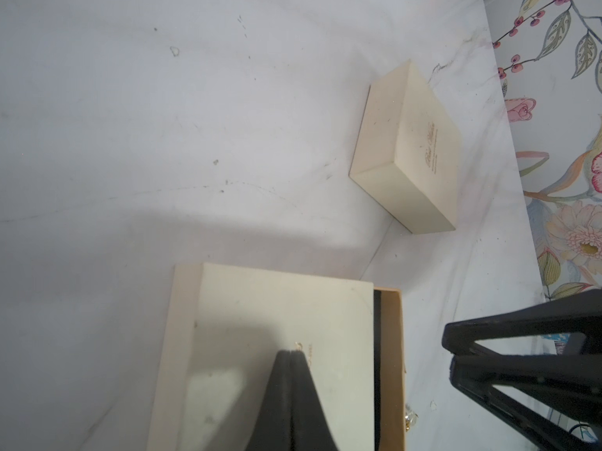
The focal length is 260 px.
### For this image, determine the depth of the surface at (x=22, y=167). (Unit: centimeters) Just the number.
8.4

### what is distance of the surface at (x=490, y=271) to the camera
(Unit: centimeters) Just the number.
35.2

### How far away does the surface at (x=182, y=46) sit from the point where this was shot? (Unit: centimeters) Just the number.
12.4

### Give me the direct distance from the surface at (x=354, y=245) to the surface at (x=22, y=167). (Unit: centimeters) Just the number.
17.0

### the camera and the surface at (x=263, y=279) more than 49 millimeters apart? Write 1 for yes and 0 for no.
1

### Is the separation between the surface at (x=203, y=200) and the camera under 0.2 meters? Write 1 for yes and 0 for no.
1

